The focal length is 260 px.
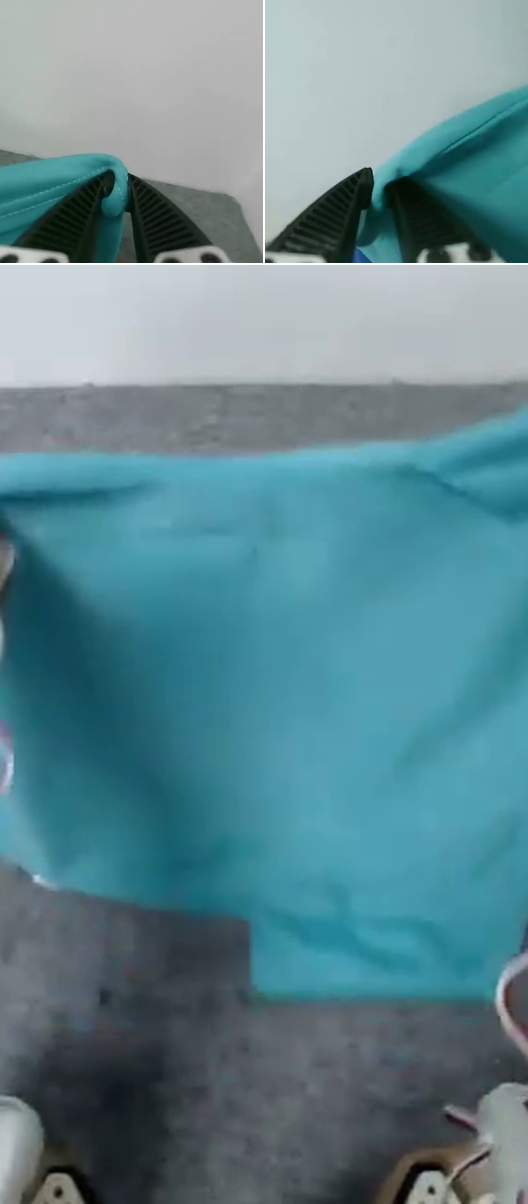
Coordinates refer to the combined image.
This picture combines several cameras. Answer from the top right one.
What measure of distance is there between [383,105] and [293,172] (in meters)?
0.22

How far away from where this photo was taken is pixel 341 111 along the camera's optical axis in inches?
17.79

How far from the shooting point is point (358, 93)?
0.44 metres

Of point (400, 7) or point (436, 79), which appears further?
point (436, 79)

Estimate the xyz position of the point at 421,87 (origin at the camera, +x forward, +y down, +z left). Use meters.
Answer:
(0.454, -0.077, -0.044)

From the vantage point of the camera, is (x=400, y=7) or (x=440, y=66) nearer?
(x=400, y=7)

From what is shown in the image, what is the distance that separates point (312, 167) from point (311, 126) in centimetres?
9.0

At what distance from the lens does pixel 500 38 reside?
0.43m

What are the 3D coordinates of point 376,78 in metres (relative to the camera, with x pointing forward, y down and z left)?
(0.433, -0.089, 0.033)

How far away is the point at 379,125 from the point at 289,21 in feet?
0.72

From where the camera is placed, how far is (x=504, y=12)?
0.41 m

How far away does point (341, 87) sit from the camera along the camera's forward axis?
17.02 inches

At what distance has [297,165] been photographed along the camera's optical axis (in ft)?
1.61

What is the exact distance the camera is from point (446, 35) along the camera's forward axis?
0.42 meters

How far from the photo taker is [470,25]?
0.42 metres

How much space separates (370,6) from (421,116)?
20.4 cm
